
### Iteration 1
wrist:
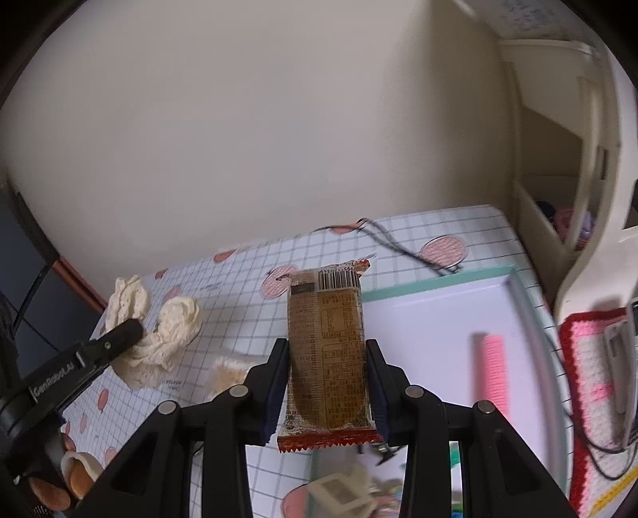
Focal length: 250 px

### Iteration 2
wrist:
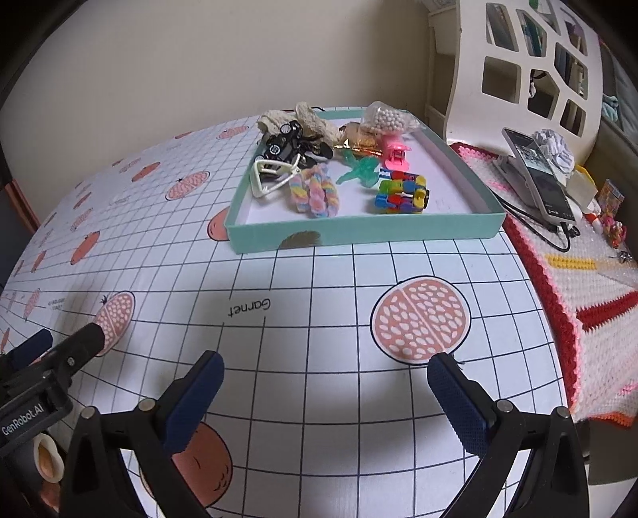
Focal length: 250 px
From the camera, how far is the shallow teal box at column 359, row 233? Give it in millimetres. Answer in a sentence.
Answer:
The camera depth at the shallow teal box at column 359, row 233 is 177mm.
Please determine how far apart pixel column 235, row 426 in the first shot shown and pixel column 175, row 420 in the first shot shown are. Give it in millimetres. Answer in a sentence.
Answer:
Taking depth into account, pixel column 235, row 426 in the first shot shown and pixel column 175, row 420 in the first shot shown are 21mm apart.
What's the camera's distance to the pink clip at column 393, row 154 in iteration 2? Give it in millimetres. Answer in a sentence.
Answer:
The camera is separated from the pink clip at column 393, row 154 in iteration 2 by 239mm.
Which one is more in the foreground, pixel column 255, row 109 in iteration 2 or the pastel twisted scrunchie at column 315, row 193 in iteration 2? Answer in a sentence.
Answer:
Between pixel column 255, row 109 in iteration 2 and the pastel twisted scrunchie at column 315, row 193 in iteration 2, the one closer to the camera is the pastel twisted scrunchie at column 315, row 193 in iteration 2.
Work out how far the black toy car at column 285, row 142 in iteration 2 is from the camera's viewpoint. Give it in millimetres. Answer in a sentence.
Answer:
The black toy car at column 285, row 142 in iteration 2 is at a depth of 221mm.
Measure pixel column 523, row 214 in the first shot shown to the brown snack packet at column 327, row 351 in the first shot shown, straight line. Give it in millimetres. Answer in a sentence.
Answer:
The distance separating pixel column 523, row 214 in the first shot shown and the brown snack packet at column 327, row 351 in the first shot shown is roughly 475mm.
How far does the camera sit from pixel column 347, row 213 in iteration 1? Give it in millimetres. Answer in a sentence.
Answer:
The depth of pixel column 347, row 213 in iteration 1 is 492mm.
